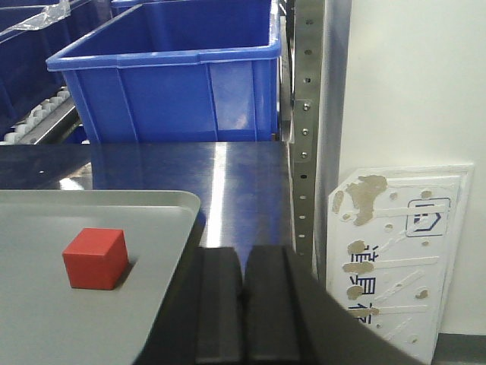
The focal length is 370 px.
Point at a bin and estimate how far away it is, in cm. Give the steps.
Pixel: (183, 70)
Opposite edges: (63, 72), (276, 69)
Apparent span = √((276 - 63)² + (72 - 69)²) = 213 px
Physical span ≈ 32.7 cm
Distance from the camera = focal length × physical span / apparent span = 370 × 32.7 / 213 = 56.8 cm
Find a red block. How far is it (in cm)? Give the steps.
Pixel: (95, 258)
Opposite edges: (64, 258), (127, 258)
Apparent span = 127 - 64 = 63 px
Physical span ≈ 5.3 cm
Distance from the camera = focal length × physical span / apparent span = 370 × 5.3 / 63 = 31.1 cm
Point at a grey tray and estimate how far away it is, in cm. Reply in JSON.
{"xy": [55, 323], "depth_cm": 29.3}
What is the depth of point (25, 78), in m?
0.806
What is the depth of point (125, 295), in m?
0.315
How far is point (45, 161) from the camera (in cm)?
56.1
